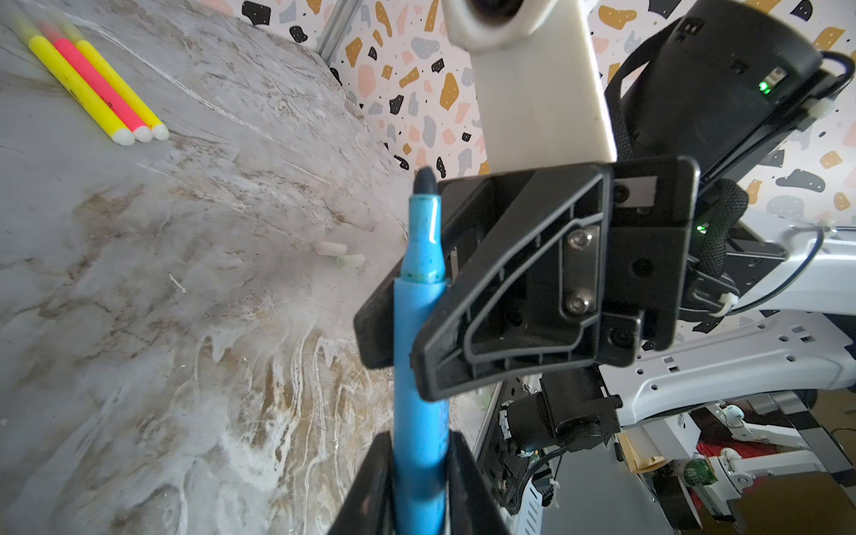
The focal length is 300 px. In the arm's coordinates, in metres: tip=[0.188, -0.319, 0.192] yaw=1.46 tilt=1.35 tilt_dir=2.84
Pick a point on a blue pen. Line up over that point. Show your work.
Blue pen: pixel (420, 424)
Spot straight below the gripper: below the image
Gap right in the image ≈ -0.015 m
Gap up in the image ≈ -0.001 m
Image right, in the arm's axes = (cos(yaw), sin(yaw)) = (cos(1.46), sin(1.46)) = (0.111, 0.994)
Image up, in the arm's axes = (-sin(yaw), cos(yaw)) = (-0.994, 0.111)
Move = gap right × image right + gap up × image up = -0.015 × (0.111, 0.994) + (-0.001) × (-0.994, 0.111) = (-0.001, -0.015) m
New position = tip + move = (0.188, -0.319) + (-0.001, -0.015) = (0.187, -0.334) m
Length of the move = √((-0.001)² + (-0.015)²) = 0.015 m
Lined up before the move (within 0.02 m)? 0.015 < 0.02, so yes
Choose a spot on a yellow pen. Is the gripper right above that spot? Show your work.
Yellow pen: pixel (162, 134)
Spot straight below the gripper: below the image
Gap right in the image ≈ -0.187 m
Gap up in the image ≈ 0.271 m
Image right, in the arm's axes = (cos(yaw), sin(yaw)) = (cos(1.46), sin(1.46)) = (0.111, 0.994)
Image up, in the arm's axes = (-sin(yaw), cos(yaw)) = (-0.994, 0.111)
Move = gap right × image right + gap up × image up = -0.187 × (0.111, 0.994) + 0.271 × (-0.994, 0.111) = (-0.290, -0.156) m
New position = tip + move = (0.188, -0.319) + (-0.290, -0.156) = (-0.102, -0.475) m
Length of the move = √((-0.290)² + (-0.156)²) = 0.329 m
Lined up (within 0.02 m)? 0.329 ≥ 0.02, so no
